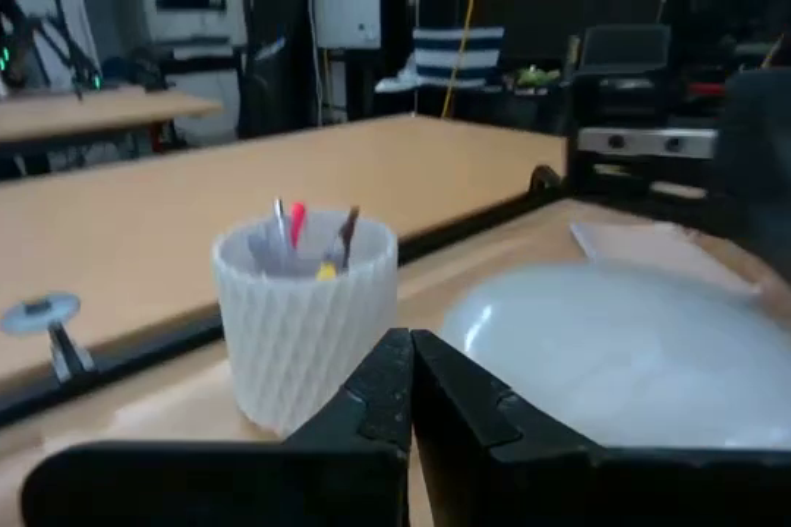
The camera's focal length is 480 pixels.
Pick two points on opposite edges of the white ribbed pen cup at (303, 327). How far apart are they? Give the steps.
Real size ~ 10.5 cm
Endpoints: (224, 328), (392, 326)
Apparent size = sqrt((392 - 224)**2 + (328 - 326)**2) = 168 px
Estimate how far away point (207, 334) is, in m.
0.41
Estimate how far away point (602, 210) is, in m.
0.68
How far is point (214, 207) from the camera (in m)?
0.77
